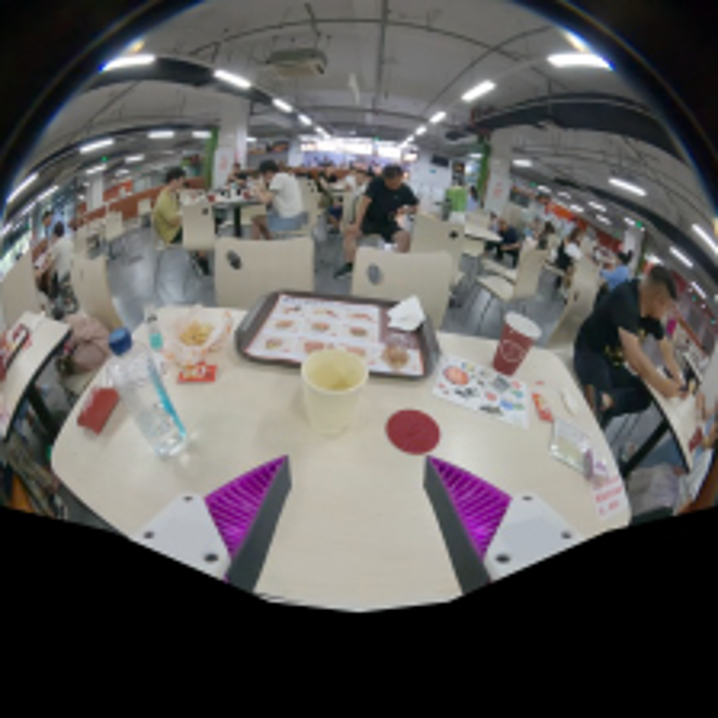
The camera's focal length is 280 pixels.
Two claims: the cup is to the left of the bottle at pixel (136, 376), or the cup is to the right of the bottle at pixel (136, 376), from the camera's view. Which direction appears in the false claim: right or left?

Left.

Would light from a torch held at the cup have to travel right or left across the picture to reach the bottle at pixel (136, 376)?

Left.

If this were one lens of a stereo pair, which would show the larger disparity between left and right images: the cup or the bottle at pixel (136, 376)?

The bottle.

